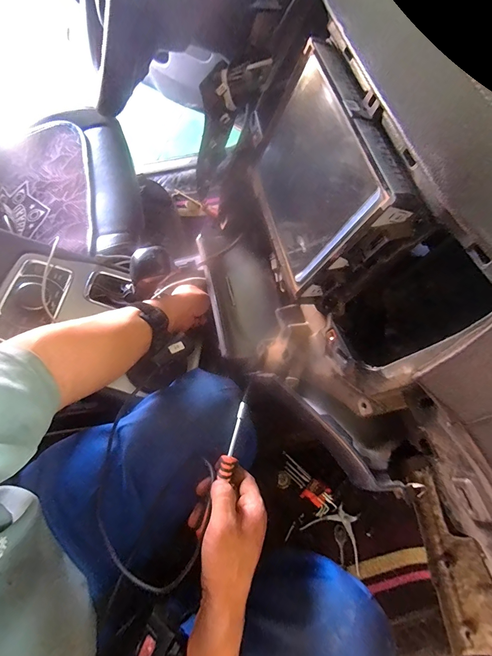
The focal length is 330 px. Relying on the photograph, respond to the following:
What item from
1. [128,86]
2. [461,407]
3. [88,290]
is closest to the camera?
[461,407]

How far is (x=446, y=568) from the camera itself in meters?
0.636

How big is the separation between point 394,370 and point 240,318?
24.0 cm

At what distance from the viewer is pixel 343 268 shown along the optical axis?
0.298 meters

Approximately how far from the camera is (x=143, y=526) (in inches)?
16.36

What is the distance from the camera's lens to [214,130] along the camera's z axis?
0.460 meters

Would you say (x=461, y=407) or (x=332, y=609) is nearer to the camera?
(x=461, y=407)

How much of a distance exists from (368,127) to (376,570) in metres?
0.869

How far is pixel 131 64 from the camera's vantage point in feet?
1.325

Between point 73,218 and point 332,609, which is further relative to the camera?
point 73,218

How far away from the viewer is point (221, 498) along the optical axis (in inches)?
13.27

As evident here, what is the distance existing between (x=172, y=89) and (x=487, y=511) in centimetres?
134.4

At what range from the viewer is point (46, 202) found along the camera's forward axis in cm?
69.9

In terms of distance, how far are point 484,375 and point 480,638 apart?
2.396ft

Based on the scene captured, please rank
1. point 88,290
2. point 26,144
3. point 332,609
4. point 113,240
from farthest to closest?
point 26,144
point 113,240
point 88,290
point 332,609

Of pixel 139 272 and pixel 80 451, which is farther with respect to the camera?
pixel 139 272

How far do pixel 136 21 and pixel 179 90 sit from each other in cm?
89.3

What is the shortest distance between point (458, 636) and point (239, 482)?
2.033ft

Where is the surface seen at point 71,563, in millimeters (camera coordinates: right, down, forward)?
(-201, 272, 383)

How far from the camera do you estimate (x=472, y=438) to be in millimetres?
242

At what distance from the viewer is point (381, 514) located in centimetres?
77.2

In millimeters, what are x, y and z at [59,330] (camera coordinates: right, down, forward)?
(-191, 3, 340)

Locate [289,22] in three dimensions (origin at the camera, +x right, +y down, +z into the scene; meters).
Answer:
(0.048, -0.338, 0.366)
